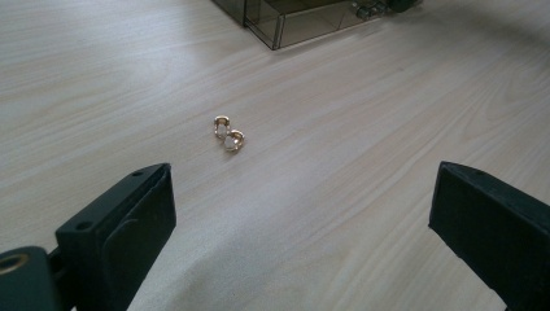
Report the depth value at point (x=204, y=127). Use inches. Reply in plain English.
The estimated depth of point (x=204, y=127) from the camera is 7.1in.
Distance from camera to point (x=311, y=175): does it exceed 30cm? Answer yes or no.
no
